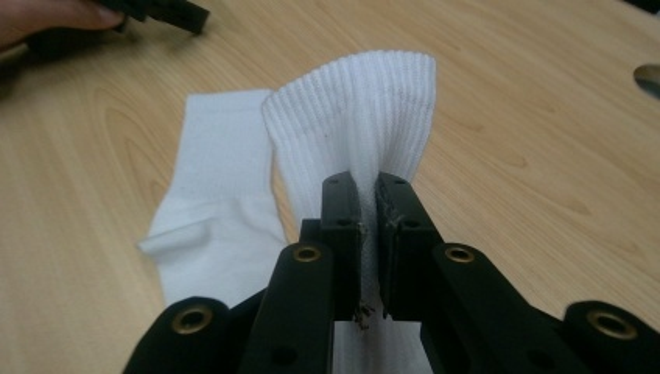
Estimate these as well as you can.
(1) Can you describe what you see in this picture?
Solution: My black gripper is pinching a white ribbed sock above a light wood-grain table, with another white sock lying beside it and part of a hand near a black object in the top left corner.
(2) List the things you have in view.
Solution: Two white socks, wood-grain table, black gripper jaws, part of a hand, black object
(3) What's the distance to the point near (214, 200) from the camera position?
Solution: Approximately 9.1 inches
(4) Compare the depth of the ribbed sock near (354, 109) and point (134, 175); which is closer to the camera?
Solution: The ribbed sock near (354, 109)
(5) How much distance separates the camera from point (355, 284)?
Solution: Approximately 3.1 inches
